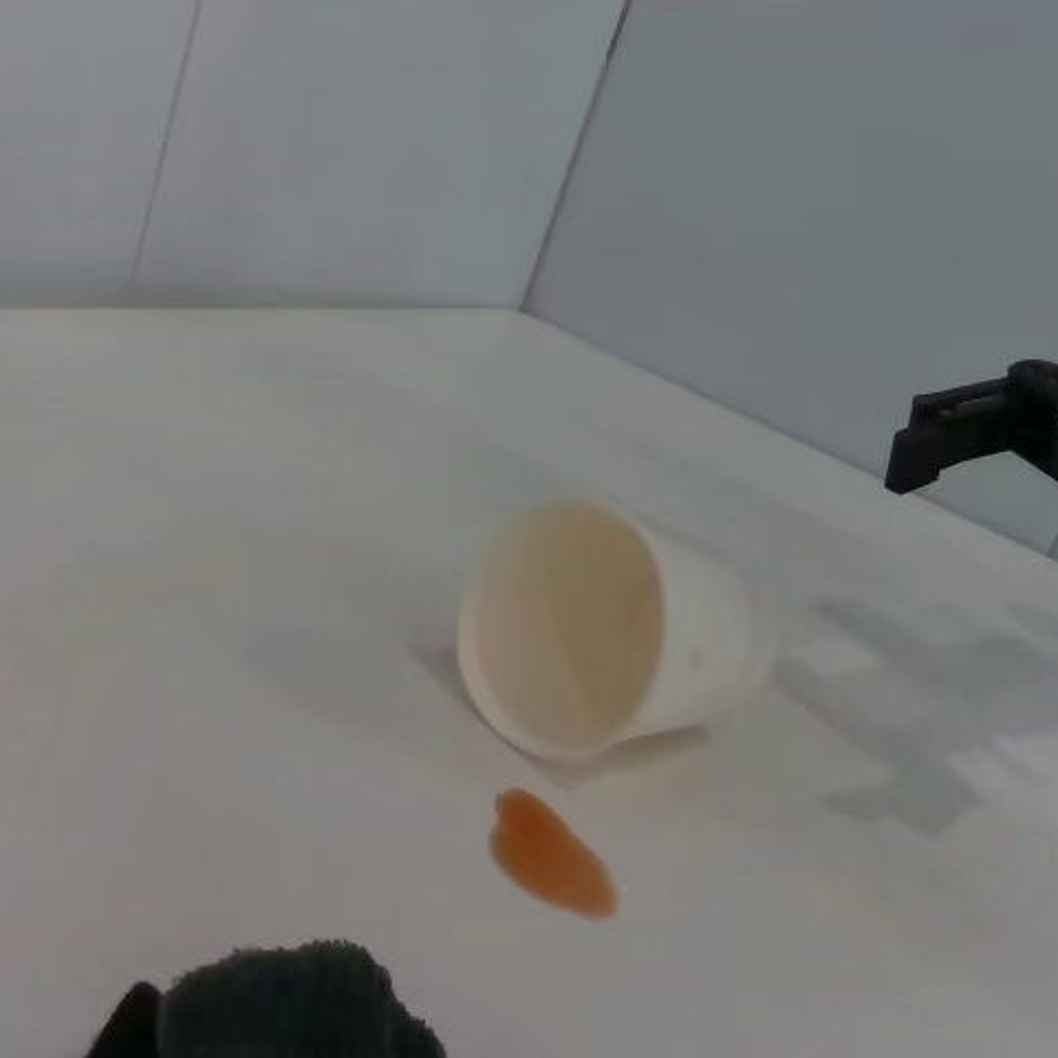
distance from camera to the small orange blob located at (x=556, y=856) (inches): 13.3
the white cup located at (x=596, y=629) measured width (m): 0.092
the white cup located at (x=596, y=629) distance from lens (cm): 39.0
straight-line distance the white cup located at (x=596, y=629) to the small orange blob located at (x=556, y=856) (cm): 7.6
